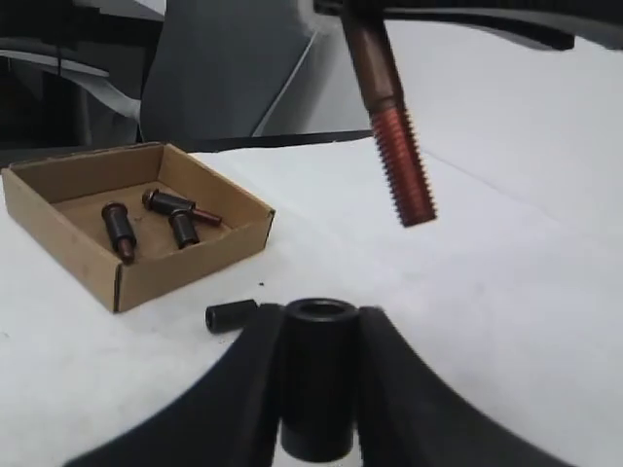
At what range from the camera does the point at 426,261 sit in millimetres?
478

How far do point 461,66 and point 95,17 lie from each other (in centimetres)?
84.4

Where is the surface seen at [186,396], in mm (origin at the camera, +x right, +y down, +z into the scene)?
(-20, 29, 77)

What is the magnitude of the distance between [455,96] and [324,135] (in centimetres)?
21.1

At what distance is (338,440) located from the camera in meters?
0.10

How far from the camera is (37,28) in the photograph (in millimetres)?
1047

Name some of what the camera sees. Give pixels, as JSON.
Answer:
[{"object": "reddish bolt", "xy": [393, 146]}]

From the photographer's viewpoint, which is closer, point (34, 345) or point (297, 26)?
point (34, 345)

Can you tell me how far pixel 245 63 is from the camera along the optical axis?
3.000 ft

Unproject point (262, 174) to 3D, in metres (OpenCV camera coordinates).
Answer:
(-0.059, -0.045, 0.569)

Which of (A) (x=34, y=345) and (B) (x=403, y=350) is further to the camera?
(A) (x=34, y=345)

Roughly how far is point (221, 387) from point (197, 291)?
29.0 cm

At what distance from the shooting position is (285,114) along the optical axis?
1.04m

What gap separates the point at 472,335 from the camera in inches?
15.29

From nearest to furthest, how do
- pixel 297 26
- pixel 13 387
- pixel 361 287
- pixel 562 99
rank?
pixel 13 387
pixel 361 287
pixel 562 99
pixel 297 26

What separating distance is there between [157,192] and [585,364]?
39.0 centimetres

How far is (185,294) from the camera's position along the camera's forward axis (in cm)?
35.4

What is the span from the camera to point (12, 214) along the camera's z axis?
0.38m
